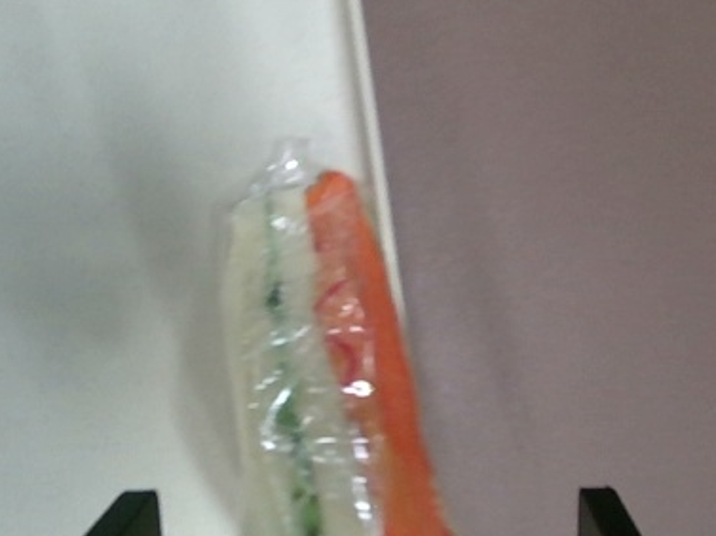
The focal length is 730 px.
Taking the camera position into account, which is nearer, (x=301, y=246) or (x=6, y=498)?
(x=301, y=246)

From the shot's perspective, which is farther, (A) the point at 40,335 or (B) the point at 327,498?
(A) the point at 40,335

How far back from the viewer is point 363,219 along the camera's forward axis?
235 millimetres

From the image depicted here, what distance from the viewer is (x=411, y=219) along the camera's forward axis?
26.3 centimetres

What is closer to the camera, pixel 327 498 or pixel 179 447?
pixel 327 498

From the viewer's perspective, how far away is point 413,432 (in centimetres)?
19.3

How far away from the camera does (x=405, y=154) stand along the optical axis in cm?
26.2

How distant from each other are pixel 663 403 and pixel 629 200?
81mm

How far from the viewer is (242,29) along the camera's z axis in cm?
25.3

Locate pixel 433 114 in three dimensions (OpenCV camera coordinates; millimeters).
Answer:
(28, -56, 263)

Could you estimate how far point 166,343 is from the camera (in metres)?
0.252

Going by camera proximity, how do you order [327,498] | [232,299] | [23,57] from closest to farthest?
1. [327,498]
2. [232,299]
3. [23,57]

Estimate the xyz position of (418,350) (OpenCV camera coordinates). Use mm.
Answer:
(22, 30, 265)

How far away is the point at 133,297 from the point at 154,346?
1.8cm

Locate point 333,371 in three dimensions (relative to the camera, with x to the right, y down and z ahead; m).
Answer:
(-0.006, 0.027, 0.192)

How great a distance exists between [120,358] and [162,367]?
0.045ft

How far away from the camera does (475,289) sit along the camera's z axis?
267 mm

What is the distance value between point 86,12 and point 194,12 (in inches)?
1.36

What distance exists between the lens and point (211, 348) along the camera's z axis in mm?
254

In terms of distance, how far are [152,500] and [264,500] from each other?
0.037 m

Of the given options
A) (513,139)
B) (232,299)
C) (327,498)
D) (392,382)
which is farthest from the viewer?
(513,139)

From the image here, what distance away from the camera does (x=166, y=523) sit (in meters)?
0.254

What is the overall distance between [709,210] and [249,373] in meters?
0.192
